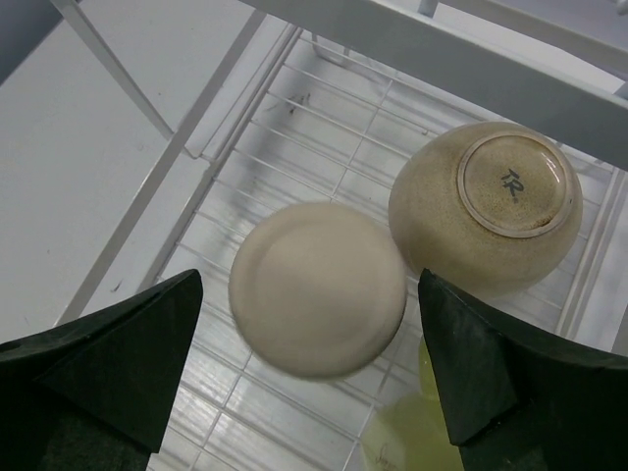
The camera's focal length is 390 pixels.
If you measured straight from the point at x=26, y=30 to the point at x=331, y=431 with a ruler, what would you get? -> Roughly 18.6 inches.
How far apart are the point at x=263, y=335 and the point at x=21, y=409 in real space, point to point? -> Around 2.8 inches, point to point.
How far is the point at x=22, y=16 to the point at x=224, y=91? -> Straight line: 9.3 inches.
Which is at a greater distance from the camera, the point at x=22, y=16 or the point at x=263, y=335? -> The point at x=22, y=16.
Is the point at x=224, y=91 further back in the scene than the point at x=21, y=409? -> Yes
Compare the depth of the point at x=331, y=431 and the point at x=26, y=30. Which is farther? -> The point at x=26, y=30 is farther.
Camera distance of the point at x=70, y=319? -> Approximately 8.0 inches.
